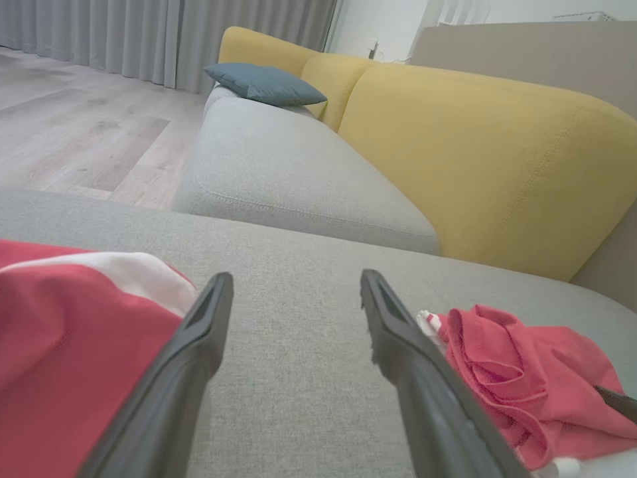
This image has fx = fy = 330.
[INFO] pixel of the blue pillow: 265,84
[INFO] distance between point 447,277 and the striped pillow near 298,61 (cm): no striped pillow visible
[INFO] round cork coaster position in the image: no round cork coaster in this image
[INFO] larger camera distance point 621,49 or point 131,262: point 621,49
